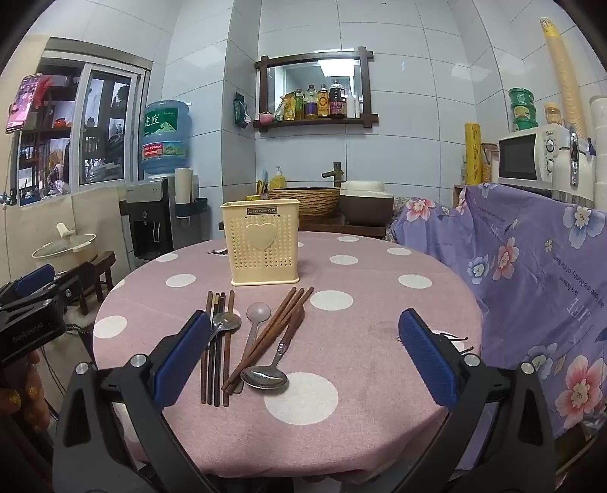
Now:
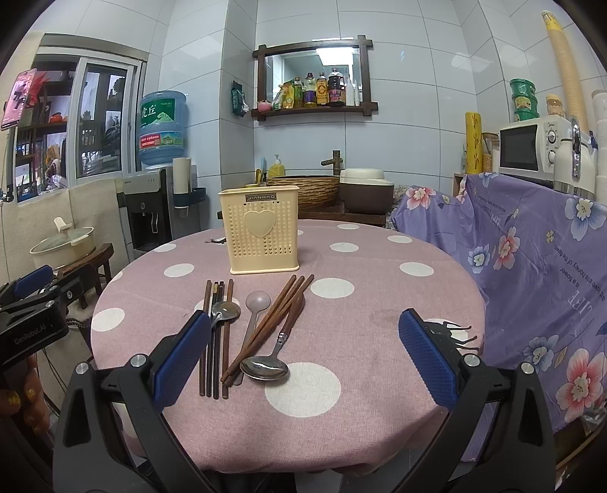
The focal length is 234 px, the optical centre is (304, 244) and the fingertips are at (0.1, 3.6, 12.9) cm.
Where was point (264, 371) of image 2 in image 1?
[264, 381]
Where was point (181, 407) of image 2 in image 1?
[184, 414]
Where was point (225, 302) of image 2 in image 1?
[226, 313]
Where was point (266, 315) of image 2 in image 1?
[266, 326]
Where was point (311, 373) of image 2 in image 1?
[310, 383]
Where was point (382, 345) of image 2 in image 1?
[379, 356]
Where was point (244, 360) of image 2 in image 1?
[245, 369]
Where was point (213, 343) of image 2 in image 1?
[214, 353]
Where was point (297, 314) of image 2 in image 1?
[297, 326]
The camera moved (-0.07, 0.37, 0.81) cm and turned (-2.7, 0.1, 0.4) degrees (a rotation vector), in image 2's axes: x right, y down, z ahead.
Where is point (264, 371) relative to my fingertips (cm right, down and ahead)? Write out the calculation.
In image 1: (264, 381)
Lens distortion: too large to triangulate
Depth by eye ≈ 19.3 cm
Right of the camera ≈ -3.7 cm
Down from the camera ≈ 11.9 cm
From the fingertips = (right, down, depth) − fingertips = (-3.7, 11.9, 19.3) − (0.1, 3.6, 12.9) = (-3.8, 8.3, 6.4) cm
Between the fingers? no
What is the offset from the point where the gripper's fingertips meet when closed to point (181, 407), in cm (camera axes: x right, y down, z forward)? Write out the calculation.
In image 1: (184, 414)
Lens distortion: too large to triangulate
Depth by eye ≈ 15.5 cm
Right of the camera ≈ -11.3 cm
Down from the camera ≈ 15.1 cm
From the fingertips = (right, down, depth) − fingertips = (-11.3, 15.1, 15.5) − (0.1, 3.6, 12.9) = (-11.4, 11.5, 2.6) cm
Between the fingers? no
